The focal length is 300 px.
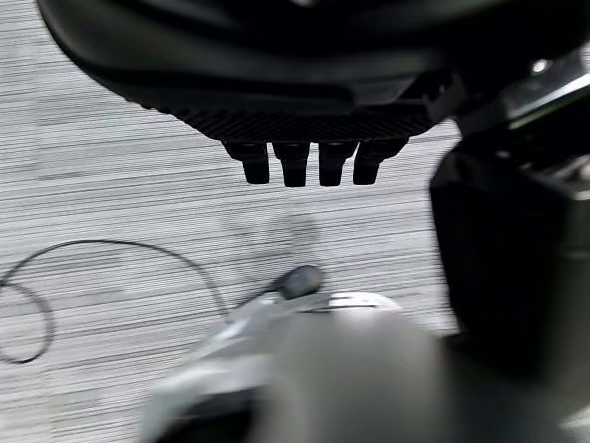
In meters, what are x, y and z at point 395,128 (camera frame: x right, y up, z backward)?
(0.020, 0.019, -0.061)

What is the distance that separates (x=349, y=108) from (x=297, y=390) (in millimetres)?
72

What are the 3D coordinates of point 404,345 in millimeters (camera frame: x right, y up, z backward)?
(33, -37, -89)

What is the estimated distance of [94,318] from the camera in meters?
0.589

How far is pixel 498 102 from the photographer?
48 mm

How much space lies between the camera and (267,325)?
0.461 m

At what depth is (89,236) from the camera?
0.608 meters

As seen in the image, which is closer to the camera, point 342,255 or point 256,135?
point 256,135

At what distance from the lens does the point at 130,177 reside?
62.4cm

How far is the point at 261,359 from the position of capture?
13.6 cm

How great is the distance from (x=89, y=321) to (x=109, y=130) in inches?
14.73

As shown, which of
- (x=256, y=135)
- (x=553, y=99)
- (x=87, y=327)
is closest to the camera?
(x=553, y=99)

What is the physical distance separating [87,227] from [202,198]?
22.5cm

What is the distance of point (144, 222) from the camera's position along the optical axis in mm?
612

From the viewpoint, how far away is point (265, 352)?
148 millimetres

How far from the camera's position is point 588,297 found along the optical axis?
0.199 feet

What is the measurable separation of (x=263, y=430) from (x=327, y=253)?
519 mm

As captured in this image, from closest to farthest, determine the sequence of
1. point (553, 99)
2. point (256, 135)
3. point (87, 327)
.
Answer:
point (553, 99)
point (256, 135)
point (87, 327)

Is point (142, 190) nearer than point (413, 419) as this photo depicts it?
No

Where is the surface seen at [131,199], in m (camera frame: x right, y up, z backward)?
(-0.320, 0.043, -0.618)

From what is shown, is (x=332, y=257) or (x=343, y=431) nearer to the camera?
(x=343, y=431)

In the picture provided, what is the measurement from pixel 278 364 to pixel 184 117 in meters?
0.085

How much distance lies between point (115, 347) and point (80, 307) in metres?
0.102
